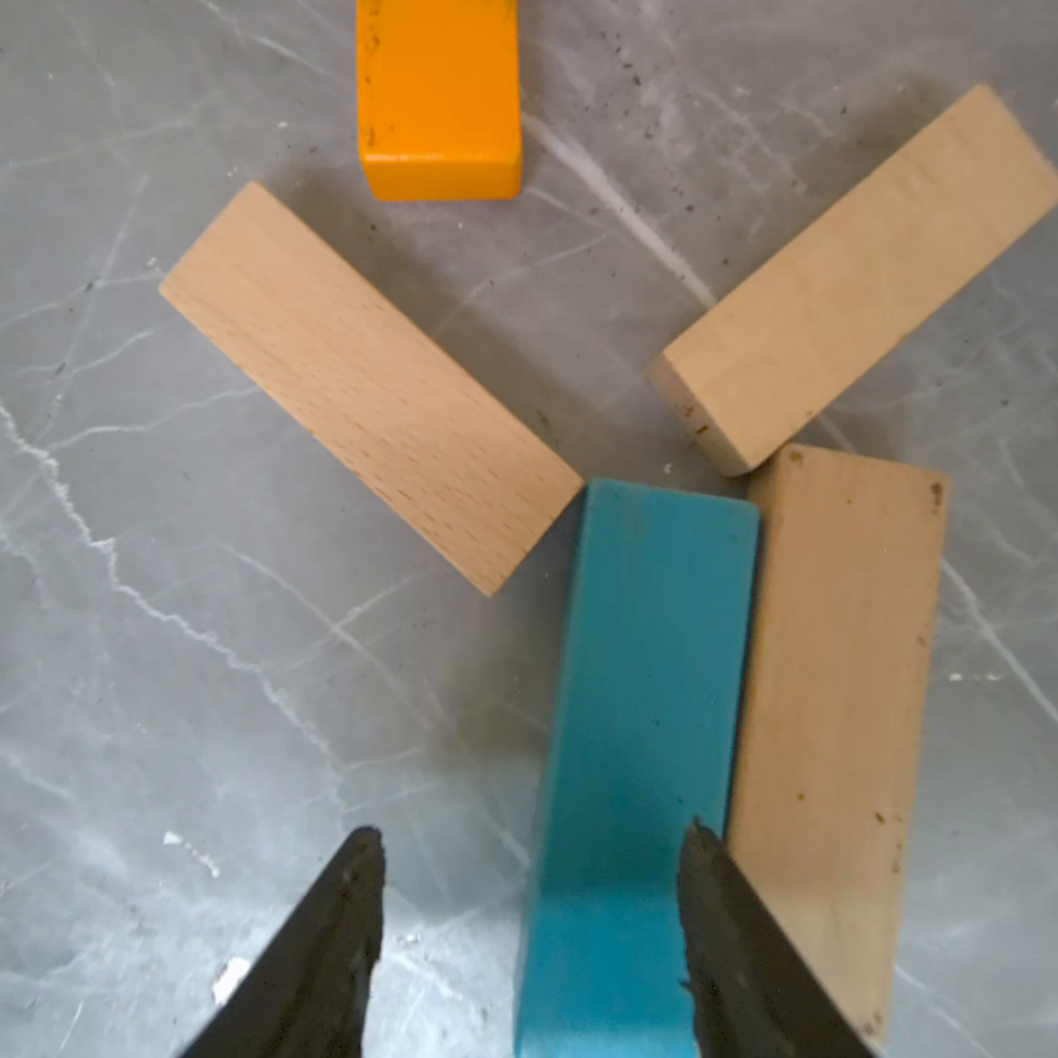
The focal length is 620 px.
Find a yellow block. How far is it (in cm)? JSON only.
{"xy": [441, 139], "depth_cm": 10.8}
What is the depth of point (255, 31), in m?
0.126
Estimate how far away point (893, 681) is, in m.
0.103
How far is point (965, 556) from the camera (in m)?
0.121
